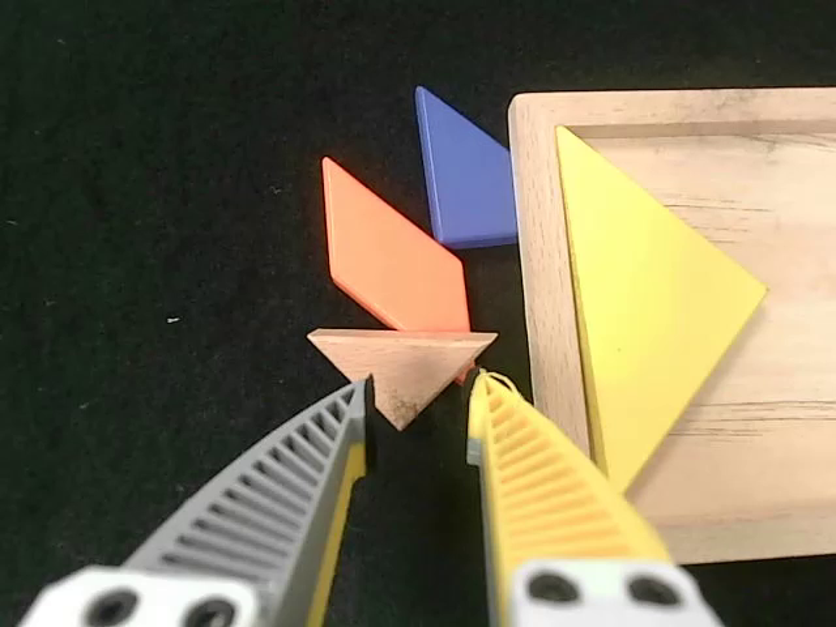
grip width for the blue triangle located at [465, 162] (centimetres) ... 2.4
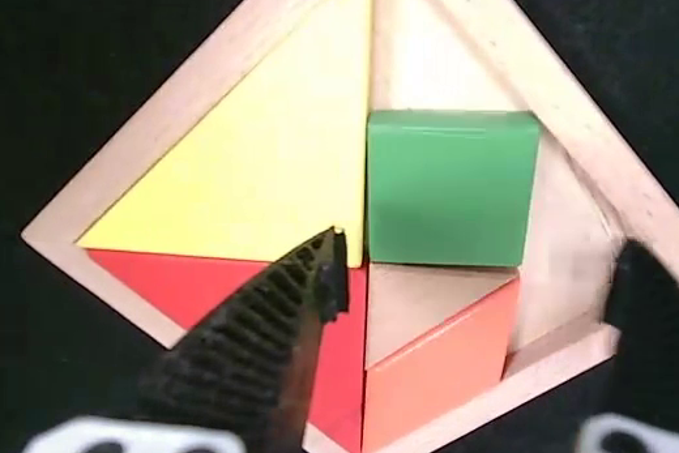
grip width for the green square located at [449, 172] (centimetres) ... 3.7
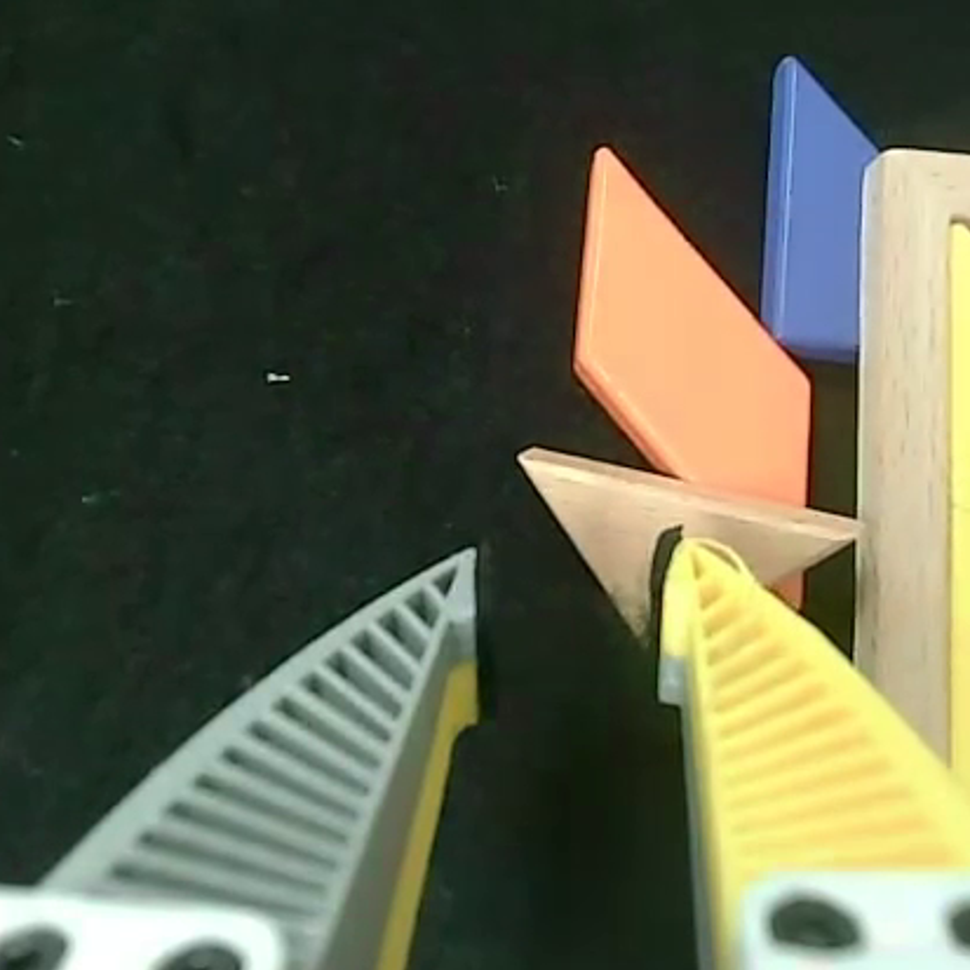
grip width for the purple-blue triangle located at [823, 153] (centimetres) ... 1.5
